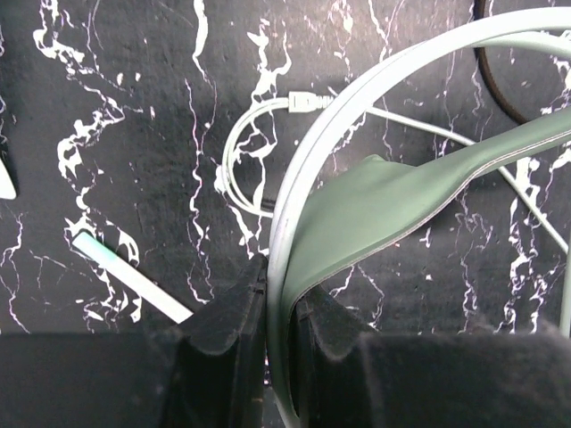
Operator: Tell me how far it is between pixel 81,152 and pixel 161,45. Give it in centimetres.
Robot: Roughly 9.1 centimetres in a straight line.
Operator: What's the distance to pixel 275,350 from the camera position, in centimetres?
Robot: Around 10.4 centimetres.
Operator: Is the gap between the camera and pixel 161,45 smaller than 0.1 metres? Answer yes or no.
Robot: no
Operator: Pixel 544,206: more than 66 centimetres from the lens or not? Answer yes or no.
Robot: no
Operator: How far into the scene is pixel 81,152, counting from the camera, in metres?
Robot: Somewhere near 0.265 metres.
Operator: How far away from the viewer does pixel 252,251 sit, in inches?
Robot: About 11.6 inches.
